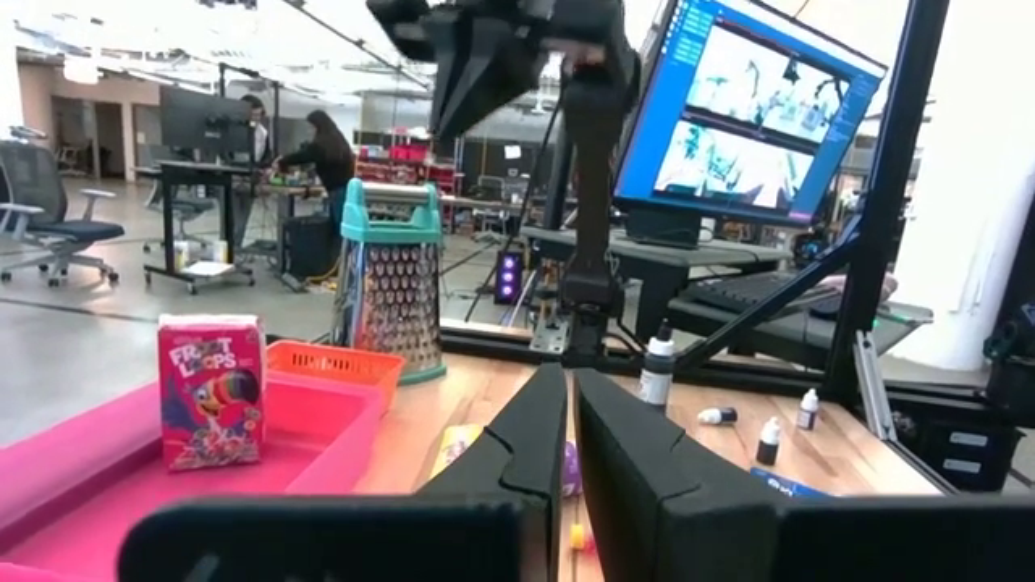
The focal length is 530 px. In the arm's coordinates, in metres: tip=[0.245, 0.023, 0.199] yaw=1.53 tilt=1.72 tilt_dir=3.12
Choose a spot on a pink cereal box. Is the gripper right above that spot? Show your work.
Pink cereal box: at (211, 345)
Going straight down, the gripper lands: below the picture
Offset right in the picture ~ -0.240 m
Offset up in the picture ~ 0.274 m
Picture right, in the arm's axes = (cos(yaw), sin(yaw)) = (cos(1.53), sin(1.53)) = (0.041, 0.999)
Picture up, in the arm's axes = (-sin(yaw), cos(yaw)) = (-0.999, 0.041)
Move = offset right * picture right + offset up * picture up = -0.240 * (0.041, 0.999) + 0.274 * (-0.999, 0.041) = (-0.284, -0.229) m
Target = tip + move = (0.245, 0.023) + (-0.284, -0.229) = (-0.039, -0.206) m
Distance to move = sqrt((-0.284)**2 + (-0.229)**2) = 0.365 m
Lined up (within 0.02 m)? 0.365 >= 0.02, so no
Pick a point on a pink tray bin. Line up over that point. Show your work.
Pink tray bin: at (88, 482)
Going straight down, the gripper lands: below the picture
Offset right in the picture ~ -0.302 m
Offset up in the picture ~ 0.227 m
Picture right, in the arm's axes = (cos(yaw), sin(yaw)) = (cos(1.53), sin(1.53)) = (0.041, 0.999)
Picture up, in the arm's axes = (-sin(yaw), cos(yaw)) = (-0.999, 0.041)
Move = offset right * picture right + offset up * picture up = -0.302 * (0.041, 0.999) + 0.227 * (-0.999, 0.041) = (-0.239, -0.292) m
Target = tip + move = (0.245, 0.023) + (-0.239, -0.292) = (0.006, -0.269) m
Distance to move = sqrt((-0.239)**2 + (-0.292)**2) = 0.377 m
Lined up to begin with (within 0.02 m)? 0.377 >= 0.02, so no
